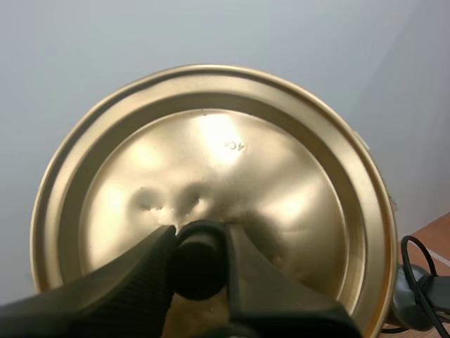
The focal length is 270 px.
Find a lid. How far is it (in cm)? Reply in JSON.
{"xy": [222, 144], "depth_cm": 14.0}
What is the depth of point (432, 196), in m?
0.66
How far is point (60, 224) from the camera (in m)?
0.14
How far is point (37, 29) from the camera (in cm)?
34.7
